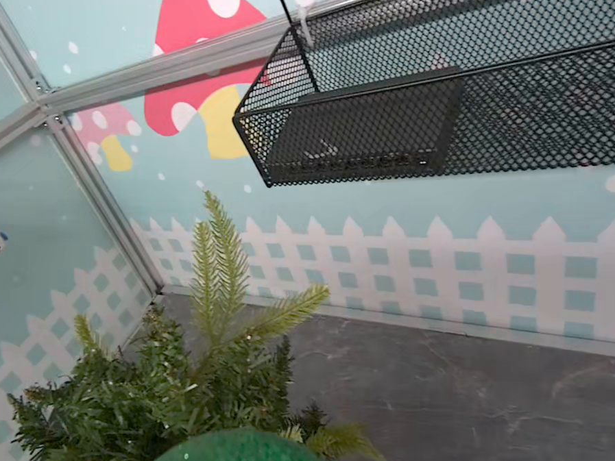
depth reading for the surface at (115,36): 65.2 centimetres
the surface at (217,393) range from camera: 26.6 centimetres
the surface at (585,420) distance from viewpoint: 53.6 centimetres
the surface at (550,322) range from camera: 64.1 centimetres
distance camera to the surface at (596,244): 56.2 centimetres
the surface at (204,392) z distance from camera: 25.4 centimetres
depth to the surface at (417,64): 49.2 centimetres
